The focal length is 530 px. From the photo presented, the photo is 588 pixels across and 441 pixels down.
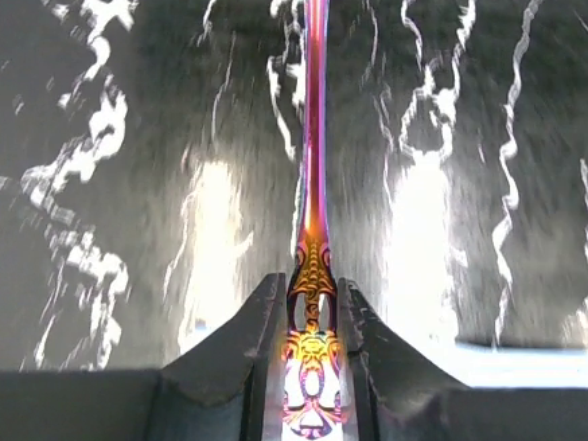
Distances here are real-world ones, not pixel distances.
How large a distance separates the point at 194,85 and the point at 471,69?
4.90 inches

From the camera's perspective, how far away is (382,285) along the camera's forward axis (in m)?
0.26

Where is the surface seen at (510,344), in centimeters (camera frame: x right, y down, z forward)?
(11.0, 6.3, 25.9)

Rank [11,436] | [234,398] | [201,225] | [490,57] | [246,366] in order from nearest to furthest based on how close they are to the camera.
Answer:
[11,436], [234,398], [246,366], [490,57], [201,225]

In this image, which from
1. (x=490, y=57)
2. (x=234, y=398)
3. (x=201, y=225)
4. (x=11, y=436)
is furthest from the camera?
(x=201, y=225)

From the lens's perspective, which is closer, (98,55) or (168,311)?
(98,55)

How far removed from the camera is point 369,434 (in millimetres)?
78

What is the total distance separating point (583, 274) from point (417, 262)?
0.267ft

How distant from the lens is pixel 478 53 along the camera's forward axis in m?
0.23

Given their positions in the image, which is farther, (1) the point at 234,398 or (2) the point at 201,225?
(2) the point at 201,225

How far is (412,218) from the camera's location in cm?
24.7

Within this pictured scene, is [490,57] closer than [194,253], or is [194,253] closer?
[490,57]

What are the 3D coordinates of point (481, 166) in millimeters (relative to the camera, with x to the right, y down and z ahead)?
(87, -25, 239)

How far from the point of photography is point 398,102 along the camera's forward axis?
0.771 ft

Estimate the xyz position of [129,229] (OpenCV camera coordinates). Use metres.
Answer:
(-0.079, 0.004, 0.258)

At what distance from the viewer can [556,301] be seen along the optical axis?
0.25 meters

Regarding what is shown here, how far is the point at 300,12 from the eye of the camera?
22.9 centimetres

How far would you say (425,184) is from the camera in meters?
0.24

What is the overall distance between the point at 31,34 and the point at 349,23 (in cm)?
14.2

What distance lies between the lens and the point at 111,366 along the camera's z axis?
277mm

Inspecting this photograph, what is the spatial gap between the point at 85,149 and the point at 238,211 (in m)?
0.08

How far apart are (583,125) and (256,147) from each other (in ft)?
0.49

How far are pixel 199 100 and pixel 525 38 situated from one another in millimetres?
147
